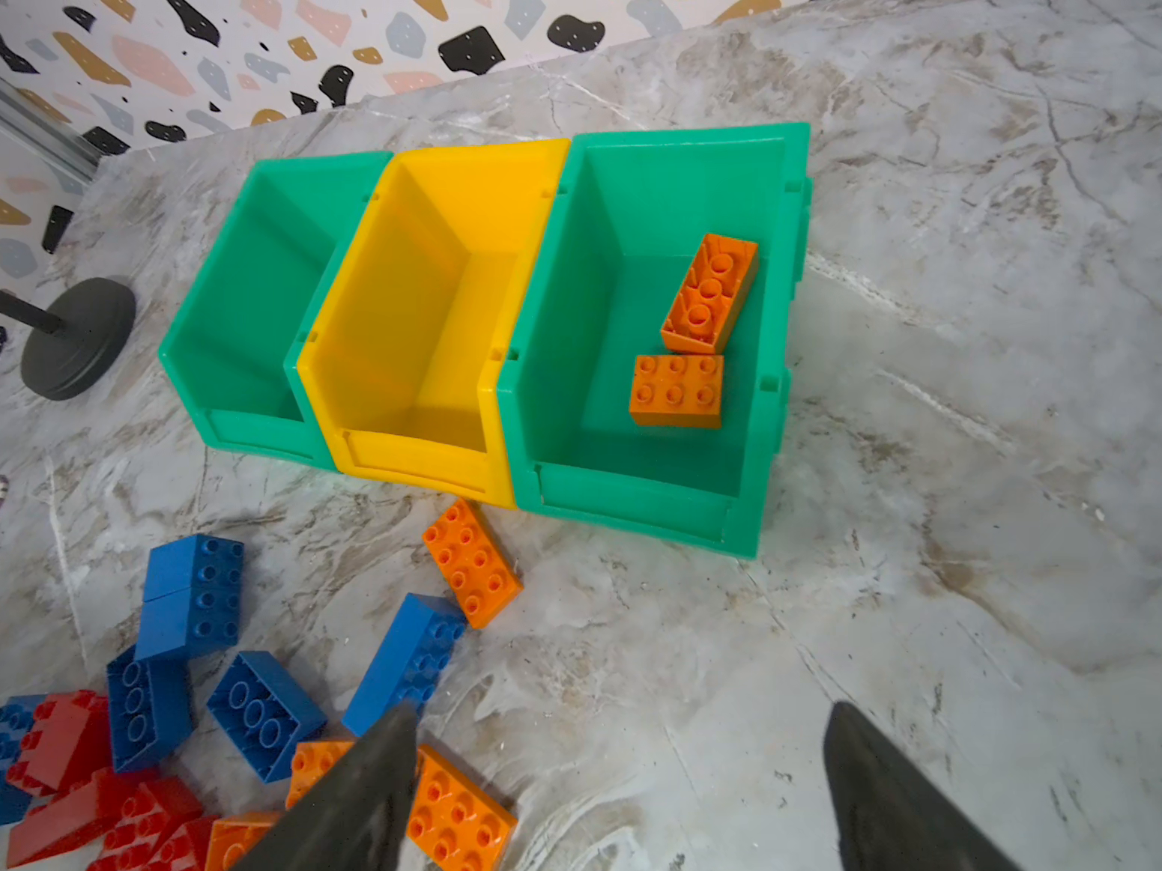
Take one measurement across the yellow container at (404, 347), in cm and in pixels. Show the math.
True size ≈ 18.4 cm
Edge pixels: (399, 481), (449, 147)
Size in pixels = sqrt((449 - 399)^2 + (481 - 147)^2) = 338 px
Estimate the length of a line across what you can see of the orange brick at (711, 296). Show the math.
True size ≈ 3.6 cm
Edge pixels: (683, 284), (740, 309)
Size in pixels = sqrt((740 - 683)^2 + (309 - 284)^2) = 62 px
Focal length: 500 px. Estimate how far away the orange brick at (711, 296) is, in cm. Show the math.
Depth = focal length * true size / size in pixels = 500 * 3.6 / 62 = 29.0 cm
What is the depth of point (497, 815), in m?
0.236
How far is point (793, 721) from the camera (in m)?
0.223
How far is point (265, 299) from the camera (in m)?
0.357
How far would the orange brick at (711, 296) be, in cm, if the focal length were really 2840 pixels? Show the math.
Depth = focal length * true size / size in pixels = 2840 * 3.6 / 62 = 164.9 cm
